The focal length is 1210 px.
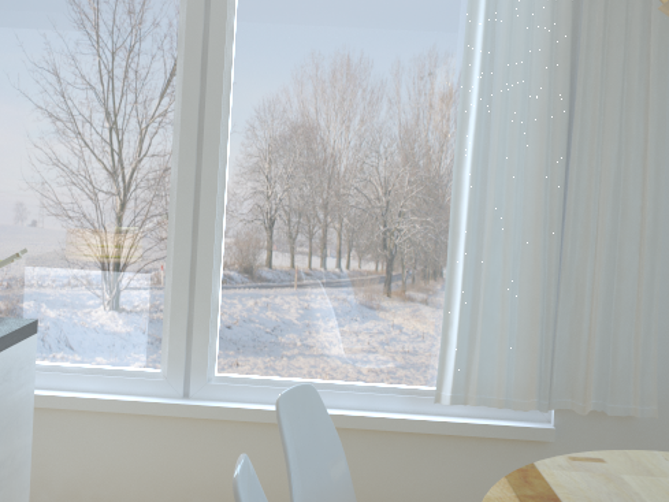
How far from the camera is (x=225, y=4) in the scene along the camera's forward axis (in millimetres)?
4471

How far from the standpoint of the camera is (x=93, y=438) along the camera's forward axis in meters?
4.50

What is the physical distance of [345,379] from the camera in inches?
181

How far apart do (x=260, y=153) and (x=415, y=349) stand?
937 millimetres

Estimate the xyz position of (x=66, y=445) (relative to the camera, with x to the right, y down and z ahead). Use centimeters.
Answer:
(-101, 73, 450)

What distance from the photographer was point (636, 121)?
439 centimetres

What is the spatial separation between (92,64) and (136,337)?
41.1 inches

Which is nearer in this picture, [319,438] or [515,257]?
[319,438]

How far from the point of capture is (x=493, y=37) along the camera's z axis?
441cm

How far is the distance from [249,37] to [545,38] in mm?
1079

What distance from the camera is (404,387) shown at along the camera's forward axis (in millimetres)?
4577

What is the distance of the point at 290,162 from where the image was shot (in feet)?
14.9

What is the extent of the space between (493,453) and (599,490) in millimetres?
1724

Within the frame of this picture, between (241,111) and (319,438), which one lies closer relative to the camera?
(319,438)

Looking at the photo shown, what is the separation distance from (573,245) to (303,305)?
1.02 metres

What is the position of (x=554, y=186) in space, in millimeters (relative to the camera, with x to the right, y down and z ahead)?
(780, -229, 4351)

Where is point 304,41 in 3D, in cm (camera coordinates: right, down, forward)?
(-11, -78, 452)

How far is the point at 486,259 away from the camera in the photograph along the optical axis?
14.3 feet

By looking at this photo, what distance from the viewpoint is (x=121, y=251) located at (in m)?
4.56

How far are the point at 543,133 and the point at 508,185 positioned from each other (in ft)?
0.73

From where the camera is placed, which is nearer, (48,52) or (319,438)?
(319,438)
